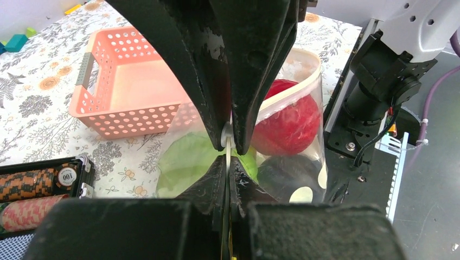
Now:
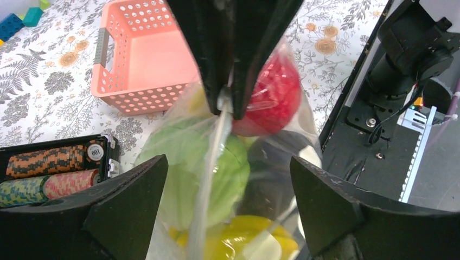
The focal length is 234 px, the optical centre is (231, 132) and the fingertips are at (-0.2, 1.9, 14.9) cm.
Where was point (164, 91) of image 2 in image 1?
[146, 113]
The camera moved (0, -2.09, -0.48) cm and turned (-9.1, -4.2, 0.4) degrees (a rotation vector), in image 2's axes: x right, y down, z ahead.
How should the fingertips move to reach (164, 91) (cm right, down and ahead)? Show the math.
Match in image 1: (146, 113)
Lens distortion: small
Corrected for the turn = (146, 113) rotated by (9.1, 4.2, -0.4) degrees = (163, 76)
Shift in y = 76 - 91 = -15 px
Pixels from centre = 76 - 132 = -56 px
Depth = (focal length * move down - pixels from centre * move ahead) / shift = (234 * (-2.09) - (-56) * (-0.48)) / (-15) = (-489.06 - 26.88) / (-15) = -515.94 / (-15) = 34.4 cm
Right of the camera = (x - centre x) * depth / focal length = (164 - 231) * 34.4 / 234 = -9.8 cm
Down from the camera = (y - centre y) * depth / focal length = (91 - 132) * 34.4 / 234 = -6.0 cm
From the fingertips = (right, down, depth) - fingertips = (-9.8, -6.0, 34.4) - (-0.2, 1.9, 14.9) = (-9.6, -7.9, 19.5) cm
Between the fingers? no
